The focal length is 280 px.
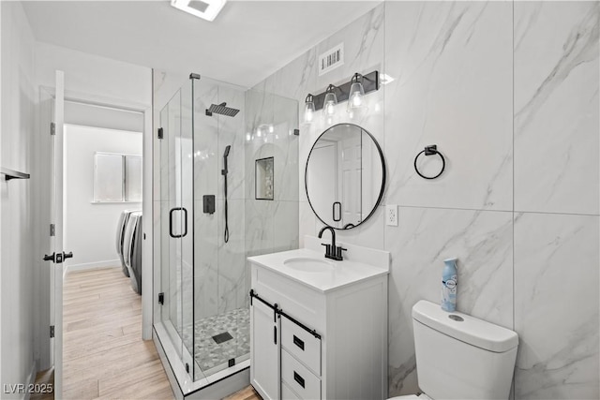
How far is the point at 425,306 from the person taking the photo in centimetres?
137

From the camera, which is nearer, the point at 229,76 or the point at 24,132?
the point at 24,132

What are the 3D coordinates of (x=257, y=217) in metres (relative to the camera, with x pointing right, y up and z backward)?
(-0.36, -0.15, -2.38)

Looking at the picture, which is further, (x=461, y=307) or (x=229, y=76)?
(x=229, y=76)

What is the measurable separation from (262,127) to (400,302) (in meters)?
1.67

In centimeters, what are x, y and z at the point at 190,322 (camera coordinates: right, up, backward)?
(-76, -85, -196)

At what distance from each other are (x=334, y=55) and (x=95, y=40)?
176 cm

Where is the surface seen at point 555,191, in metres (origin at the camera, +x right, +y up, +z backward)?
(0.95, 0.03, -1.05)

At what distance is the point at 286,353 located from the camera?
1604 millimetres

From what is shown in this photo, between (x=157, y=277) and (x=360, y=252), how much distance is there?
1.95 m

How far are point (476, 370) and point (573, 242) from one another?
1.94 feet

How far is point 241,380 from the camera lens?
193cm

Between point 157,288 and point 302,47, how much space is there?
2.44m

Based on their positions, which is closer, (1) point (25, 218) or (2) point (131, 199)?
(1) point (25, 218)

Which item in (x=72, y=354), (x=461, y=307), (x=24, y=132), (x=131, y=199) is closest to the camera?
(x=461, y=307)

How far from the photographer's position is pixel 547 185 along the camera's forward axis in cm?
107

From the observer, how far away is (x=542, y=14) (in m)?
1.07

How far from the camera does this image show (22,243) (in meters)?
1.78

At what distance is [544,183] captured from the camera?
42.2 inches

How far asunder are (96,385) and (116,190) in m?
3.76

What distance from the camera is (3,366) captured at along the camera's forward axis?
1359 millimetres

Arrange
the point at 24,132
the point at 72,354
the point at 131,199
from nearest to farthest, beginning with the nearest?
the point at 24,132, the point at 72,354, the point at 131,199

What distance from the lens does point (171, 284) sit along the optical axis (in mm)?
2381
